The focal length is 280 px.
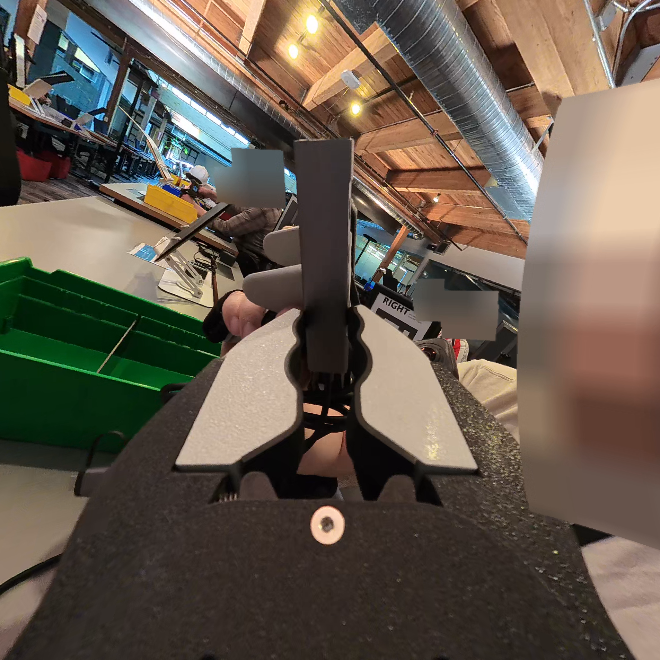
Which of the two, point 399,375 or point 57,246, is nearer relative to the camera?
point 399,375

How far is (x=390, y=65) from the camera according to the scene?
3477 mm

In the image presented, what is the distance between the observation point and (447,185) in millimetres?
4951

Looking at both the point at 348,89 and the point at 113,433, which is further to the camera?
the point at 348,89

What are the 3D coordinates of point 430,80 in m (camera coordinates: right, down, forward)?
(0.805, -1.997, 2.223)

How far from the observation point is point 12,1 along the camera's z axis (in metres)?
4.251

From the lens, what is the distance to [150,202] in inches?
64.74

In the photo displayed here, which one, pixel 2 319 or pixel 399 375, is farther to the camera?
pixel 2 319

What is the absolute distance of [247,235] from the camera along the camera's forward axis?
215.9 cm

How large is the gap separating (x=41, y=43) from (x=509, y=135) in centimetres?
668.7

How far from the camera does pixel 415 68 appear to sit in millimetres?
2192

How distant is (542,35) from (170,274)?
8.882 feet

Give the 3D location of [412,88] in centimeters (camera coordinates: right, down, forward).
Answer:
(106.9, -314.3, 361.5)

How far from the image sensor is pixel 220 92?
4.907 metres

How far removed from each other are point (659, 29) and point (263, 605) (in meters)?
3.640

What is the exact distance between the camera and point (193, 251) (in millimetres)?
1482

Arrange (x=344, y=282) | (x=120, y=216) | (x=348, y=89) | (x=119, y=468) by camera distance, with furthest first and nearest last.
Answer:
(x=348, y=89)
(x=120, y=216)
(x=344, y=282)
(x=119, y=468)

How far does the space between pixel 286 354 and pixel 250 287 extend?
2.71 inches

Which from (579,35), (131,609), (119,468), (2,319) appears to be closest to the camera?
(131,609)

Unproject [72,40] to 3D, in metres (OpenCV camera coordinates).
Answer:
(-4.162, -4.683, 4.510)

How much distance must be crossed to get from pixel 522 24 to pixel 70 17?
21.796 ft

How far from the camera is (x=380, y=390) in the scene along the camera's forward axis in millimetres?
82

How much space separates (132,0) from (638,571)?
6.619m
